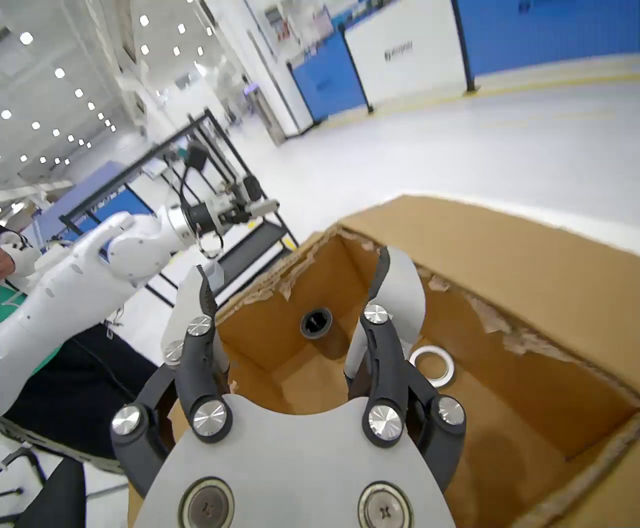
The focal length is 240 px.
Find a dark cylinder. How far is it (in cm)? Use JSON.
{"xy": [318, 323], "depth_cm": 34.9}
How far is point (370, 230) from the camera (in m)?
0.281
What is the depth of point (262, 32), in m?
3.378
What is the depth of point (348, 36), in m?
2.888
